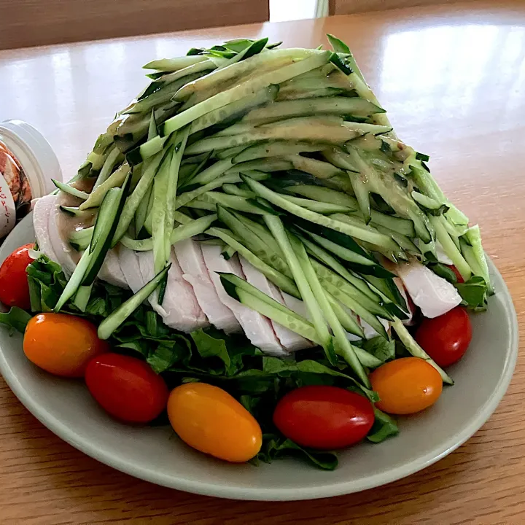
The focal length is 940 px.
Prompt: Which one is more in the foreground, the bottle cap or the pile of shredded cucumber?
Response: pile of shredded cucumber

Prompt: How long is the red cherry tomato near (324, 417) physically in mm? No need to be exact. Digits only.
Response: 41

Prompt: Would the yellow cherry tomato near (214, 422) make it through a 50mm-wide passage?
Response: Yes

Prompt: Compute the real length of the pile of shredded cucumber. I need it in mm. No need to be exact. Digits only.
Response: 182

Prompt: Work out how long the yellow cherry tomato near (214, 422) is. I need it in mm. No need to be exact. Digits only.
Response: 41

